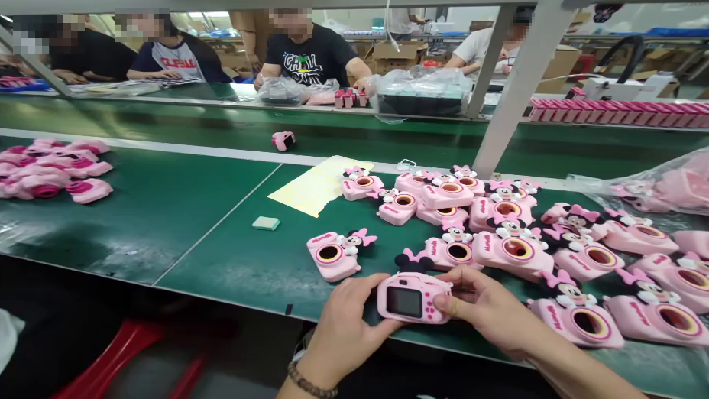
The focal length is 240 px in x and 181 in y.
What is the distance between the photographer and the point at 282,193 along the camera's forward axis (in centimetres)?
57.5

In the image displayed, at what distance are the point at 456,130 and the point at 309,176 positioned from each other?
0.606 meters

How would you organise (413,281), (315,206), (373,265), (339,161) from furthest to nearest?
1. (339,161)
2. (315,206)
3. (373,265)
4. (413,281)

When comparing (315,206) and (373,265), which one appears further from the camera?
(315,206)

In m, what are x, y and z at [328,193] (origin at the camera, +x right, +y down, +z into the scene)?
(-0.057, -0.021, 0.555)

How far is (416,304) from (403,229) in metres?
0.184

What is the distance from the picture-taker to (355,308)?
309 mm

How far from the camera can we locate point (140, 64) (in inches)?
66.33

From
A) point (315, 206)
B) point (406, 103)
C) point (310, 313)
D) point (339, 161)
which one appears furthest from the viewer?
point (406, 103)

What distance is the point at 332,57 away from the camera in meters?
1.256

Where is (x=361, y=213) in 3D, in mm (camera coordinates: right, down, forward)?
(17, 36, 500)

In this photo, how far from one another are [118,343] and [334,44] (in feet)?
5.584

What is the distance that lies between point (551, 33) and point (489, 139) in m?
0.236

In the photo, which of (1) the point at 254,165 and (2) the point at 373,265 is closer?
(2) the point at 373,265

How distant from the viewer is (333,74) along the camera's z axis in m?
1.346

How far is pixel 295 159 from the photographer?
2.287 feet

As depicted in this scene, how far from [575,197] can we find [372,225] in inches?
18.71

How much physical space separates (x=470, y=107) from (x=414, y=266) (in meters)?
0.788

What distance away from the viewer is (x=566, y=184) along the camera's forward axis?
0.513 metres

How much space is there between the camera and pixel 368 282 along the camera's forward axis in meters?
0.332

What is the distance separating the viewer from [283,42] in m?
1.238

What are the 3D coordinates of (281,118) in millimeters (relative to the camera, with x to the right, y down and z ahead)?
(-344, -514, 1123)

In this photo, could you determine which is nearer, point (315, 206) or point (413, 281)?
point (413, 281)
